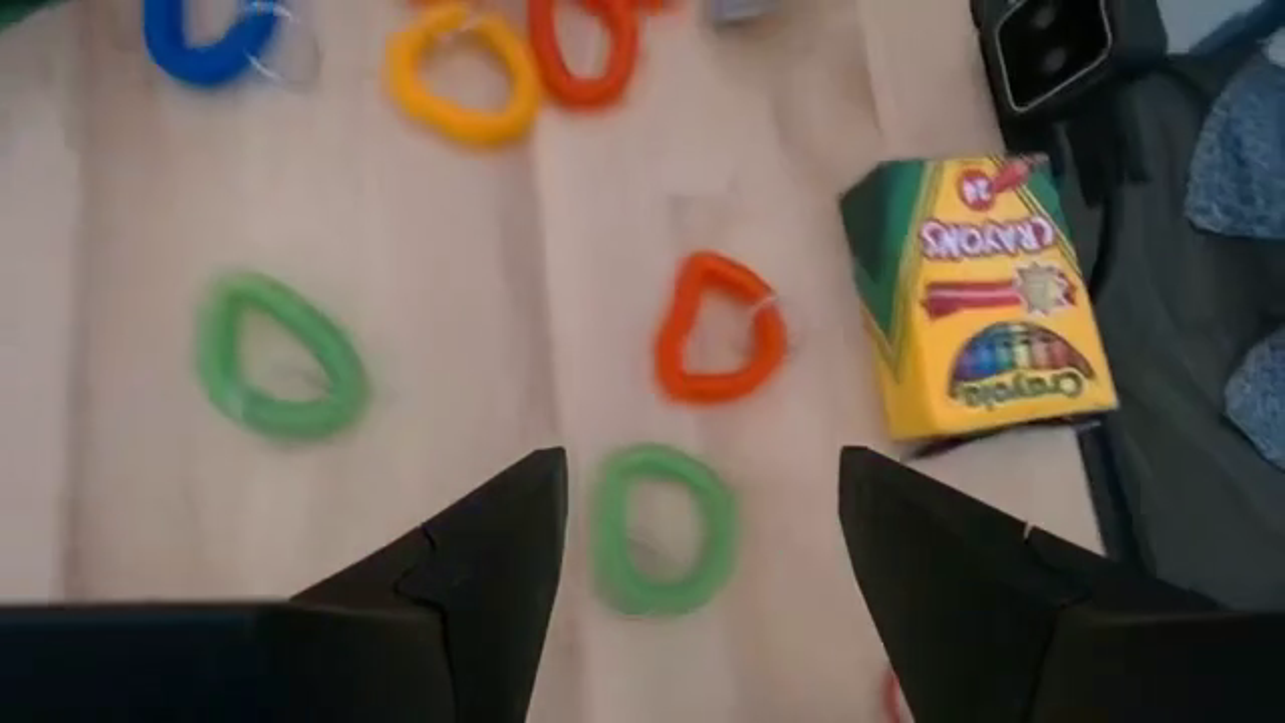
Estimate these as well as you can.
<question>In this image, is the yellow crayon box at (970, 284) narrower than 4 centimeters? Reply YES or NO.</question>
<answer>NO.</answer>
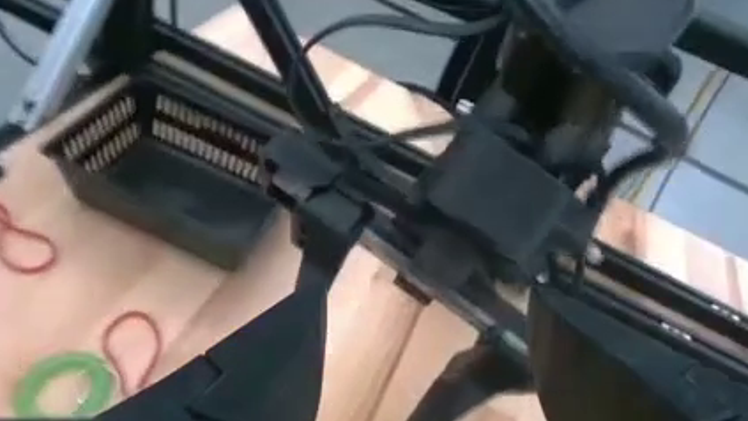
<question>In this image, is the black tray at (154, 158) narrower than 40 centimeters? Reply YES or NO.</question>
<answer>YES.</answer>
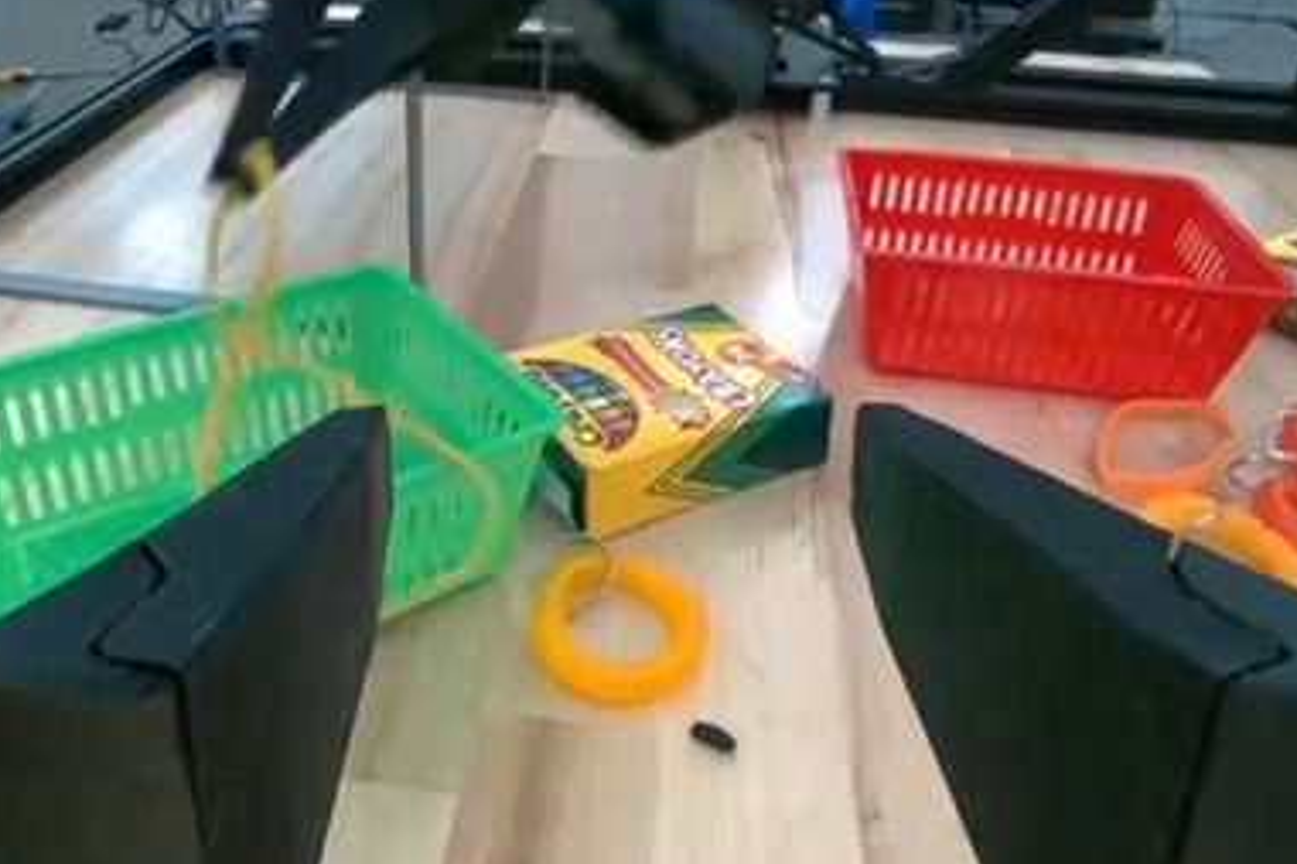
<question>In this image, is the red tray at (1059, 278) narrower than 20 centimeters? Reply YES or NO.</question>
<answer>YES.</answer>
